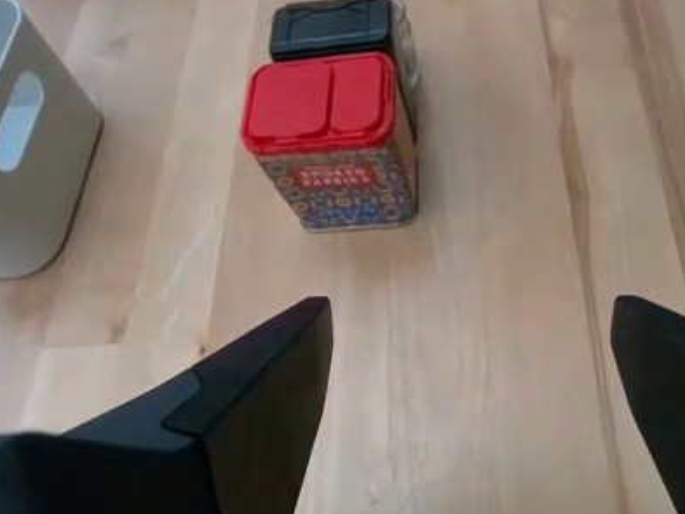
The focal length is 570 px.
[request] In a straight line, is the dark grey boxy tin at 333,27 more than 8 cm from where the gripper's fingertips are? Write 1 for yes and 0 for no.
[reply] 1
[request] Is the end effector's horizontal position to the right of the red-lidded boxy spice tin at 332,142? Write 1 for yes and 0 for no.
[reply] 1
